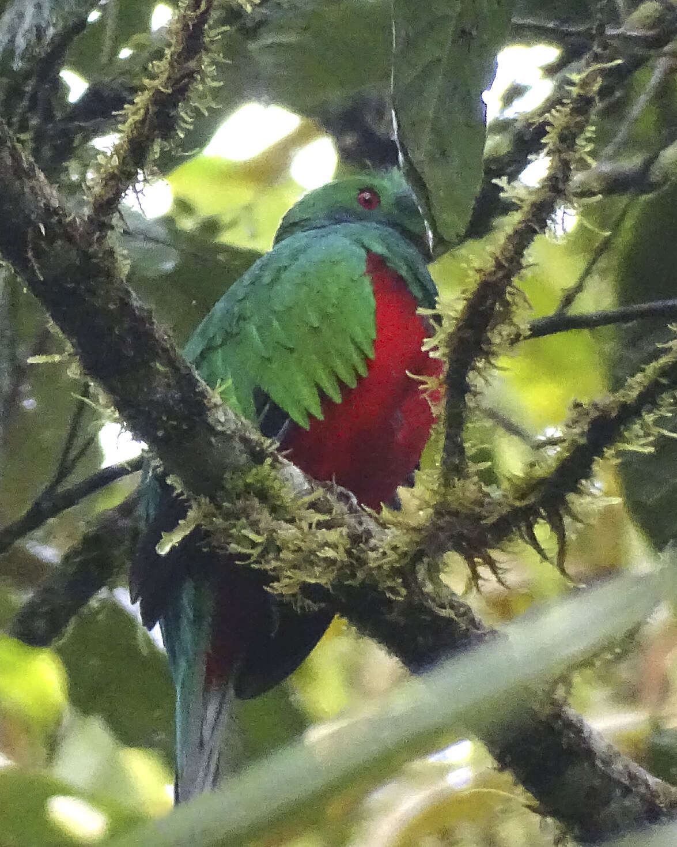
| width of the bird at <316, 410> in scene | 117 millimeters |
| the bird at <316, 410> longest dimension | 300 millimeters |
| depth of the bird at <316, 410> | 639 millimeters |
